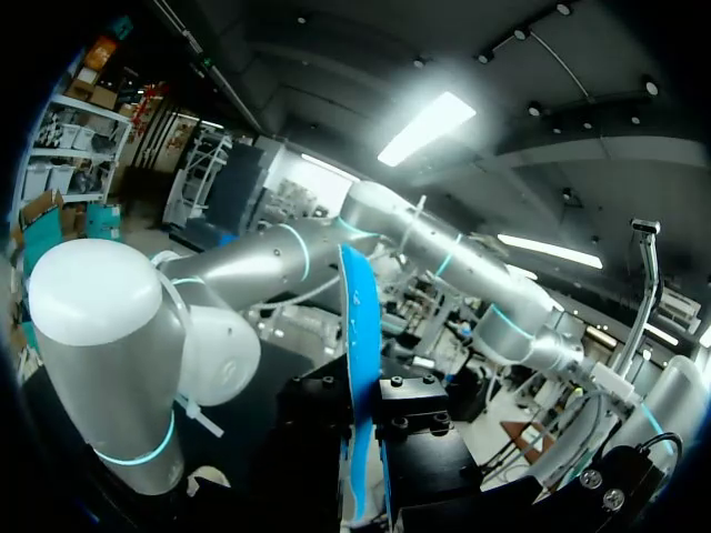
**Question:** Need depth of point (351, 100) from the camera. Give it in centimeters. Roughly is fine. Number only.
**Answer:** 271

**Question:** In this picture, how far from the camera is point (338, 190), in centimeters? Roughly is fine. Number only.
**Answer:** 485

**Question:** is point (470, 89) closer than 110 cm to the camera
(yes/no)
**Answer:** no

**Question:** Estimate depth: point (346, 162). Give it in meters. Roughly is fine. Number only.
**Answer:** 4.54

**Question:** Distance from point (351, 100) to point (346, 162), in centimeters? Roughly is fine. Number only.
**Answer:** 185

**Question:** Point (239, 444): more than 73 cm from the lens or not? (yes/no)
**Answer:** no

